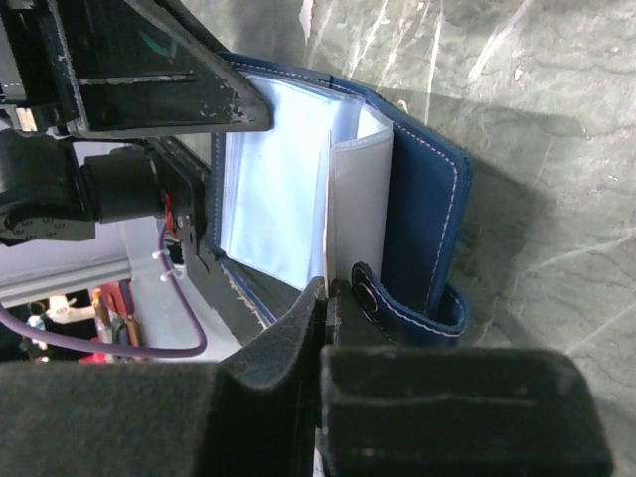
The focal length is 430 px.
Query: Tell me the distance from the viewpoint to point (18, 79). (in inches) Round it. Reply in plain English.
Result: Point (18, 79) lies at roughly 7 in from the camera.
Query: Tell me the distance from the viewpoint to point (353, 247). (in inches) Round it. Reply in plain English.
Result: Point (353, 247) lies at roughly 6 in from the camera.
Query: Tell me the distance from the viewpoint to point (374, 24). (in inches) Round it. Reply in plain English.
Result: Point (374, 24) lies at roughly 6 in from the camera.
Query: Tell me the distance from the viewpoint to point (628, 31). (in inches) Round it. Reply in plain English.
Result: Point (628, 31) lies at roughly 4 in from the camera.
Query: Tell me the distance from the viewpoint to point (427, 149). (in inches) Round it. Reply in plain English.
Result: Point (427, 149) lies at roughly 5 in from the camera.
Query: Tell me the distance from the viewpoint to point (581, 100). (in inches) Round it. Reply in plain English.
Result: Point (581, 100) lies at roughly 4 in from the camera.
Query: Checking: how far is point (15, 140) from my camera right now, in inches? Round it. Reply in plain English.
Result: Point (15, 140) is at a depth of 14 in.
